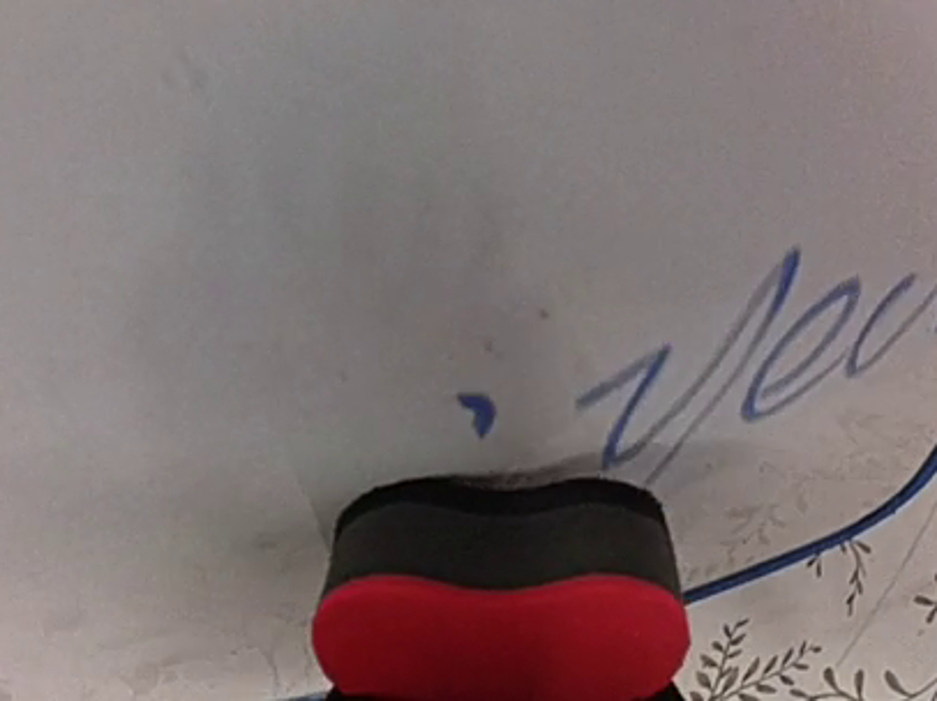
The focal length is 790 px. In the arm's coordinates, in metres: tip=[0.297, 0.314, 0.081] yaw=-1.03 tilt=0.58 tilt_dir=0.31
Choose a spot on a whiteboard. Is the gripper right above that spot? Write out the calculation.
Whiteboard: pixel (398, 35)
Spot straight below the gripper: (504, 665)
Offset right in the picture ≈ -0.014 m
Offset up in the picture ≈ 0.062 m
Picture right, in the arm's axes = (cos(yaw), sin(yaw)) = (cos(-1.03), sin(-1.03)) = (0.515, -0.857)
Picture up, in the arm's axes = (-sin(yaw), cos(yaw)) = (0.857, 0.515)
Move = offset right * picture right + offset up * picture up = -0.014 * (0.515, -0.857) + 0.062 * (0.857, 0.515) = (0.046, 0.044) m
New position = tip + move = (0.297, 0.314) + (0.046, 0.044) = (0.343, 0.358) m
Length of the move = sqrt(0.046^2 + 0.044^2) = 0.064 m
Lined up (within 0.02 m)? 0.064 >= 0.02, so no
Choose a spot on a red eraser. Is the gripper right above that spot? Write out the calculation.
Red eraser: pixel (501, 626)
Spot straight below the gripper: (504, 665)
Offset right in the picture ≈ -0.004 m
Offset up in the picture ≈ 0.014 m
Picture right, in the arm's axes = (cos(yaw), sin(yaw)) = (cos(-1.03), sin(-1.03)) = (0.515, -0.857)
Picture up, in the arm's axes = (-sin(yaw), cos(yaw)) = (0.857, 0.515)
Move = offset right * picture right + offset up * picture up = -0.004 * (0.515, -0.857) + 0.014 * (0.857, 0.515) = (0.010, 0.011) m
New position = tip + move = (0.297, 0.314) + (0.010, 0.011) = (0.307, 0.325) m
Length of the move = sqrt(0.010^2 + 0.011^2) = 0.015 m
Lined up (within 0.02 m)? 0.015 < 0.02, so yes
